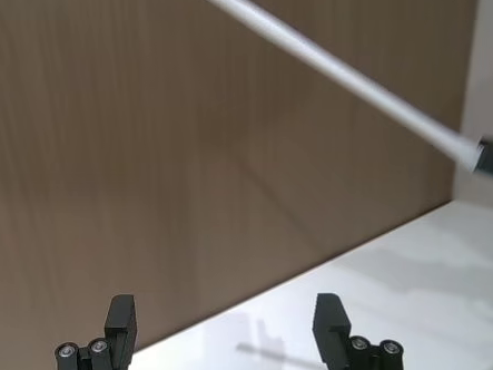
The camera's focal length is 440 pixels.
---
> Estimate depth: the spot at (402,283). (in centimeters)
approx. 54.4 centimetres
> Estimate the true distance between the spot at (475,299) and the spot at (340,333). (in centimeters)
approx. 41.8 centimetres
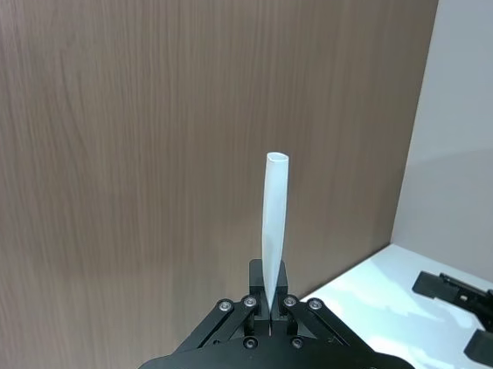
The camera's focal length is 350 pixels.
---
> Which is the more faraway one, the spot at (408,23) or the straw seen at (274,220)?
the spot at (408,23)
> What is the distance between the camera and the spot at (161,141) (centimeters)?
approx. 33.7 centimetres
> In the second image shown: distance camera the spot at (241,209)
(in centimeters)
approx. 43.3 centimetres
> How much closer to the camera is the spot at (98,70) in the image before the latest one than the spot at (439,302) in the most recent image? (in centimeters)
25.2 centimetres
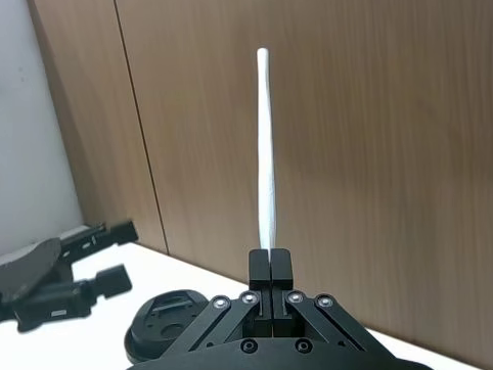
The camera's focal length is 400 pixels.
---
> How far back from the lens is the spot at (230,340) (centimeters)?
approx. 13.3 centimetres
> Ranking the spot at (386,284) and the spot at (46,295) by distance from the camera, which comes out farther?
the spot at (386,284)
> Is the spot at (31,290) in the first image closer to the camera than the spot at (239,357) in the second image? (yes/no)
no
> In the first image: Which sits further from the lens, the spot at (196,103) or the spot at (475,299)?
the spot at (475,299)
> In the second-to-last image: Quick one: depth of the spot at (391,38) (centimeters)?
approx. 56.7 centimetres
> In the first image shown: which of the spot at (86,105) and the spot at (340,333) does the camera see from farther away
the spot at (86,105)
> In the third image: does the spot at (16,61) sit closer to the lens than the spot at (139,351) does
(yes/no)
no
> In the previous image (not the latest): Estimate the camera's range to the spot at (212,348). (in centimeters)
approx. 13.5 centimetres
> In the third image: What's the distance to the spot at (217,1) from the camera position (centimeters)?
approx. 44.6 centimetres
